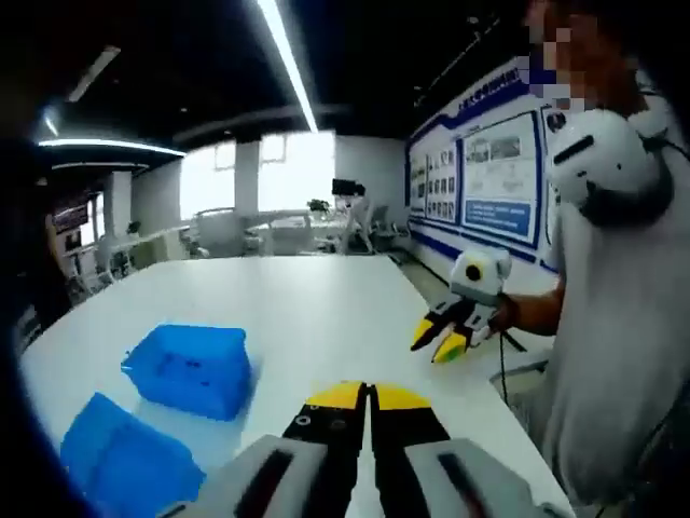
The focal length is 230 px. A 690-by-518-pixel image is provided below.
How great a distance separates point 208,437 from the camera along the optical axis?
0.151 meters

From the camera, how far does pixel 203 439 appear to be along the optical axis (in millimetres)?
146

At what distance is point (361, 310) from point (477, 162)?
214.2cm

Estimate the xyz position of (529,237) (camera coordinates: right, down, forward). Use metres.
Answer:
(1.206, -0.308, 1.285)

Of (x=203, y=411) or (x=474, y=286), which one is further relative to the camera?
(x=474, y=286)

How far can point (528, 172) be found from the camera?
3.853ft

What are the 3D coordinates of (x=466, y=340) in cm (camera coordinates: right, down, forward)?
(12.6, 7.2, 24.8)

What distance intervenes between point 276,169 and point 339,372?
4642mm

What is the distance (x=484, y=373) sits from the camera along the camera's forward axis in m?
0.269

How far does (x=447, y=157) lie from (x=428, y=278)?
164.1 cm

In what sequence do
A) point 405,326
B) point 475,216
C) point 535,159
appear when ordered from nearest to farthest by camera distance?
point 405,326 → point 535,159 → point 475,216

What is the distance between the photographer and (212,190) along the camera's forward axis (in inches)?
146.16

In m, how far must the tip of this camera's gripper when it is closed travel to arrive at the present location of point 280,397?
0.165

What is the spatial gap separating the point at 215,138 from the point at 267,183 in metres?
1.683

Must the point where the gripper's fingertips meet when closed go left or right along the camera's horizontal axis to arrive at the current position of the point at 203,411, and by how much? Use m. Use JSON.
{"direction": "left", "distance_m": 0.172}

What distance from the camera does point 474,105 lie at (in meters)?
1.580

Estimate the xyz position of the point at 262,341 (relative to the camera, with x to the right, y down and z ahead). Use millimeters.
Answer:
(-161, 99, 336)

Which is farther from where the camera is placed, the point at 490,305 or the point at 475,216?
the point at 475,216

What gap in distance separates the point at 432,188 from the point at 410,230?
3.713 feet

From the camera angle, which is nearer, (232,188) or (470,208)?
(470,208)

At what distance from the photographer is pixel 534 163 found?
1100mm

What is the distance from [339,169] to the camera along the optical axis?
13.275 ft

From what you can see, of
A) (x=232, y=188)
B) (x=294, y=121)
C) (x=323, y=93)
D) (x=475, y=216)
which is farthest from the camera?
(x=232, y=188)

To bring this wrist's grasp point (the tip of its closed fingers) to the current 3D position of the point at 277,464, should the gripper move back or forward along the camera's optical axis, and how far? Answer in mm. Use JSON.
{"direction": "back", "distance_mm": 80}

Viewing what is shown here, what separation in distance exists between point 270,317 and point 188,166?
524.0 centimetres

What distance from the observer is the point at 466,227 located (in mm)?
2151

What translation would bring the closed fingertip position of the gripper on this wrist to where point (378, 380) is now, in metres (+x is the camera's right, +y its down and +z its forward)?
(0.024, 0.076, 0.145)
